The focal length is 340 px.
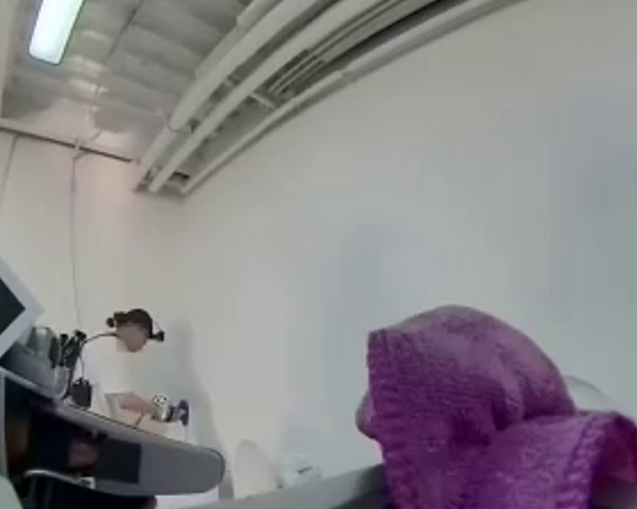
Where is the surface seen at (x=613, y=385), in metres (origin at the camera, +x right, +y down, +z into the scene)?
(0.916, 0.433, 0.784)

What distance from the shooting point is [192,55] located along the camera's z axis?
239.8cm

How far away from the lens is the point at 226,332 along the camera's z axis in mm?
2654

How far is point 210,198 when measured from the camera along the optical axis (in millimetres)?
3187

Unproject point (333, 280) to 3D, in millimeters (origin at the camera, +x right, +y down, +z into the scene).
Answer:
(74, 136, 1871)

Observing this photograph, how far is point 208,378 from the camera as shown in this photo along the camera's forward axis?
2826mm

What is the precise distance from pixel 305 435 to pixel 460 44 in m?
2.25

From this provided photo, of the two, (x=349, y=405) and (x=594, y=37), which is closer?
(x=594, y=37)

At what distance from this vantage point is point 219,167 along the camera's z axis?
3174 millimetres

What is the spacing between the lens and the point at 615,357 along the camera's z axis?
2.614 ft

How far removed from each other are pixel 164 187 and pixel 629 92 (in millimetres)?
3778

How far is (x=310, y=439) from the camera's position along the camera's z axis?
6.132ft

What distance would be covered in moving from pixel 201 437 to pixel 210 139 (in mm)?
2514

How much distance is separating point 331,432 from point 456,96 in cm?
181.2

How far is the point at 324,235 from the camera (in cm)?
198.2

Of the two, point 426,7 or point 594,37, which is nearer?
point 594,37
